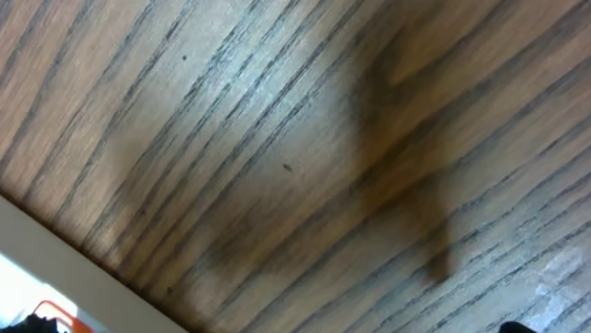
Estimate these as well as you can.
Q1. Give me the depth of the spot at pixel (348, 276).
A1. 0.118 meters

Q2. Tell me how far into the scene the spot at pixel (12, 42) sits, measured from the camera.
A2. 0.108 meters

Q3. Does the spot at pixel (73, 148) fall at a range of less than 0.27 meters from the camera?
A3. Yes

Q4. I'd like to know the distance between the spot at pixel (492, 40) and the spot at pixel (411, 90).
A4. 0.020 meters

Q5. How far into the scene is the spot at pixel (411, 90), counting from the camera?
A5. 0.104 meters

